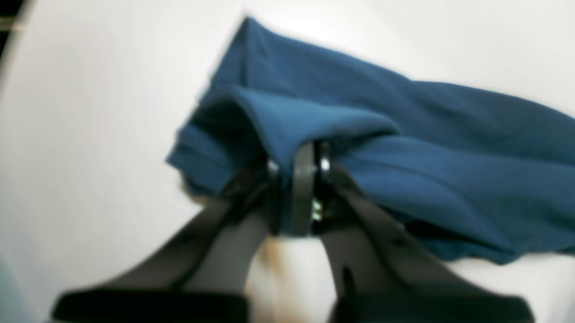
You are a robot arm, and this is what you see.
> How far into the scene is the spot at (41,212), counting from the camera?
Approx. 20.3 cm
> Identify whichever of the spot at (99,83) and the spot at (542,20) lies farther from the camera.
The spot at (542,20)
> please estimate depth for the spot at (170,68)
Approx. 22.4 cm
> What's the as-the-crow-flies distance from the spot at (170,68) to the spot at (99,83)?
Approx. 6.3 cm
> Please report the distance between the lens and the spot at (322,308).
Approx. 21.8 cm
